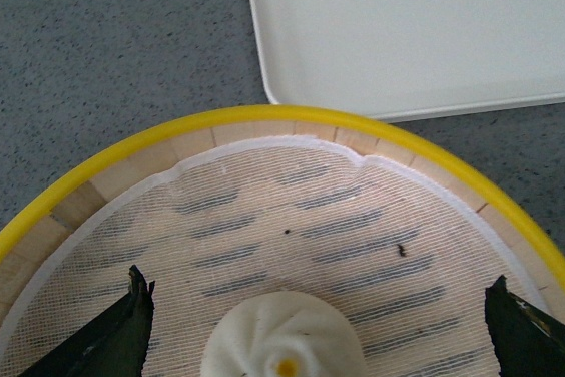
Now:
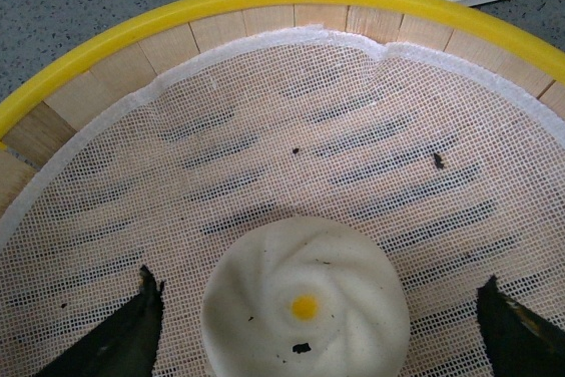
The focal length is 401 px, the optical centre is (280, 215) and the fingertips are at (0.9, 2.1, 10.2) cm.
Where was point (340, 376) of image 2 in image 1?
out of view
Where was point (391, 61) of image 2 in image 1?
[368, 167]
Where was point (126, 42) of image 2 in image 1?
[159, 138]
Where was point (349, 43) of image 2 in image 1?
[336, 151]
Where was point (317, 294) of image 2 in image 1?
[298, 359]
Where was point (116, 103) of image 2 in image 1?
[143, 181]
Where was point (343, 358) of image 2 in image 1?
out of view
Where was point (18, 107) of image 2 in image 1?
[68, 186]
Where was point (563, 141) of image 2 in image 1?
[495, 247]
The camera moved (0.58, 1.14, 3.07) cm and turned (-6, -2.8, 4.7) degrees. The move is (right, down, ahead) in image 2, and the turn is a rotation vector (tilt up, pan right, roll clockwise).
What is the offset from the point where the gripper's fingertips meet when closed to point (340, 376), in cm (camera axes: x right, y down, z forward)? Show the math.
In image 1: out of view, so can't triangulate
Estimated depth ≈ 9.2 cm
Right of the camera = (x - centre x) × depth / focal length = (340 - 280) × 9.2 / 401 = 1.4 cm
Down from the camera = (y - centre y) × depth / focal length = (376 - 215) × 9.2 / 401 = 3.7 cm
Offset = (right, down, depth) - fingertips = (1.4, 3.7, 9.2) - (0.9, 2.1, 10.2) = (0.5, 1.6, -1.0) cm
Between the fingers? yes
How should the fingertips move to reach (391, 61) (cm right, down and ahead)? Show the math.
In image 1: (368, 167)
Lens distortion: small
Corrected for the turn = (368, 167) rotated by (6, 2.8, -4.7) degrees = (385, 115)
Disparity in y = 115 - 61 = 54 px
Pixels from centre = 115 - 215 = -100 px
Depth = (focal length × move down - pixels from centre × move ahead) / disparity = (401 × 1.14 - (-100) × 3.07) / 54 = (457.14 - (-307)) / 54 = 764.14 / 54 = 14.2 cm
Right of the camera = (x - centre x) × depth / focal length = (391 - 280) × 14.2 / 401 = 3.9 cm
Down from the camera = (y - centre y) × depth / focal length = (61 - 215) × 14.2 / 401 = -5.5 cm
Offset = (right, down, depth) - fingertips = (3.9, -5.5, 14.2) - (0.9, 2.1, 10.2) = (3.0, -7.6, 4.0) cm
Between the fingers? no
